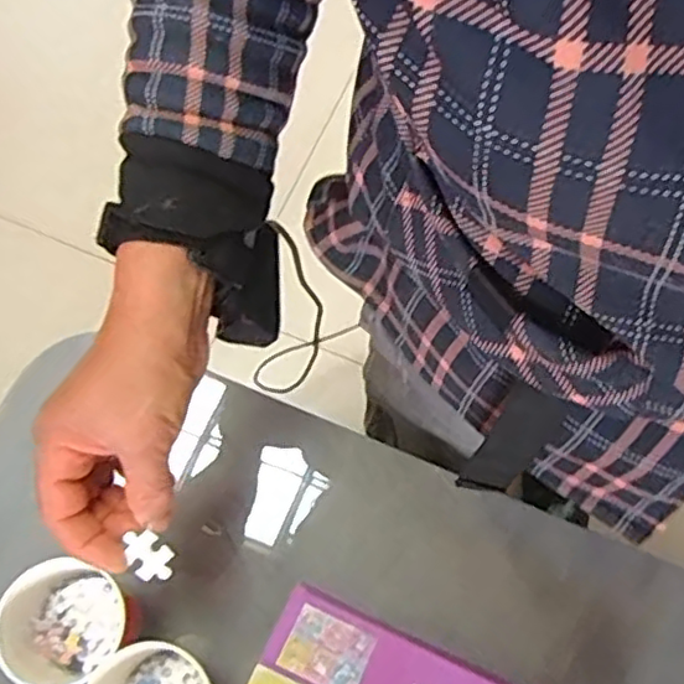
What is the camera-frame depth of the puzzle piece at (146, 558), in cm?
37.6
